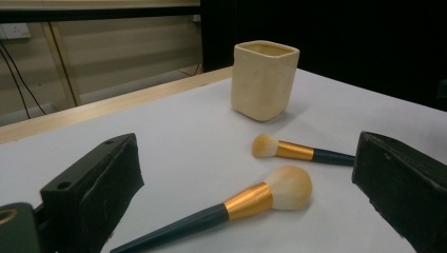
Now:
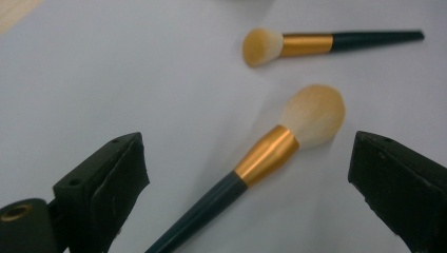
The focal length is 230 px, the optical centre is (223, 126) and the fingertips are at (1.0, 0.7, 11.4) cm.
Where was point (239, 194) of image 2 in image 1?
[221, 220]
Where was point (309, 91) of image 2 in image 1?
[285, 166]
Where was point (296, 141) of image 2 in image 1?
[271, 193]
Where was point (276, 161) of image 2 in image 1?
[254, 205]
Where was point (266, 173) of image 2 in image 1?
[245, 214]
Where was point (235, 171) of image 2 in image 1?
[223, 203]
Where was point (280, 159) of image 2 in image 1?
[257, 204]
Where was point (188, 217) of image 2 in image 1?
[177, 223]
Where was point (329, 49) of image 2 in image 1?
[311, 157]
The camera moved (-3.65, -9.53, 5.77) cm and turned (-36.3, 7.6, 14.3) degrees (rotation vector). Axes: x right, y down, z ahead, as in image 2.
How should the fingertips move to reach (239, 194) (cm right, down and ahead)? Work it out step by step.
In image 1: (221, 220)
Lens distortion: small
With the camera's turn undone = (221, 220) rotated by (36.3, -7.6, -14.3) degrees = (195, 71)
Shift in y = 71 - 194 = -123 px
Pixels from centre = 71 - 126 = -55 px
Depth = (focal length * move down - pixels from centre * move ahead) / shift = (230 * (-9.53) - (-55) * 5.77) / (-123) = (-2191.9 - (-317.35)) / (-123) = -1874.55 / (-123) = 15.2 cm
Right of the camera = (x - centre x) * depth / focal length = (239 - 223) * 15.2 / 230 = 1.1 cm
Down from the camera = (y - centre y) * depth / focal length = (194 - 126) * 15.2 / 230 = 4.5 cm
Offset = (right, down, depth) - fingertips = (1.1, 4.5, 15.2) - (1.0, 0.7, 11.4) = (0.1, 3.8, 3.8) cm
Between the fingers? no
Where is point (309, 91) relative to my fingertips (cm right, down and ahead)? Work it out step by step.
In image 1: (285, 166)
Lens distortion: small
With the camera's turn undone = (285, 166) rotated by (36.3, -7.6, -14.3) degrees = (247, -1)
Shift in y = -1 - 91 = -92 px
Pixels from centre = -1 - 126 = -127 px
Depth = (focal length * move down - pixels from centre * move ahead) / shift = (230 * (-9.53) - (-127) * 5.77) / (-92) = (-2191.9 - (-732.79)) / (-92) = -1459.11 / (-92) = 15.9 cm
Right of the camera = (x - centre x) * depth / focal length = (309 - 223) * 15.9 / 230 = 5.9 cm
Down from the camera = (y - centre y) * depth / focal length = (91 - 126) * 15.9 / 230 = -2.4 cm
Offset = (right, down, depth) - fingertips = (5.9, -2.4, 15.9) - (1.0, 0.7, 11.4) = (4.9, -3.1, 4.5) cm
Between the fingers? no
